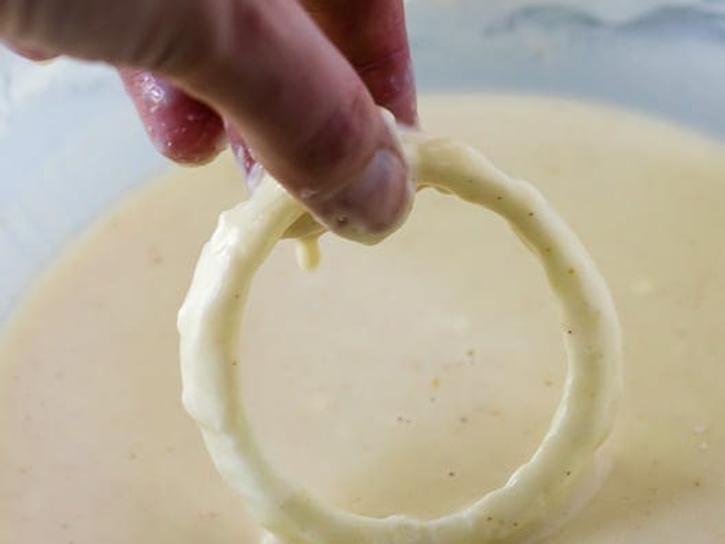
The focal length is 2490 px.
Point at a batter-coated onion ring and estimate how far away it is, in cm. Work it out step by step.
Position in the image: (401, 532)
Edge pixels: (183, 381), (619, 364)
Span in the image = √((619 − 183)² + (381 − 364)²) = 436 px
Real span ≈ 8.3 cm
Depth = focal length × real span / span in the image = 2490 × 8.3 / 436 = 47.4 cm
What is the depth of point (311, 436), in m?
0.518
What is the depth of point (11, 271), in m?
0.578
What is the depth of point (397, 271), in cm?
56.6
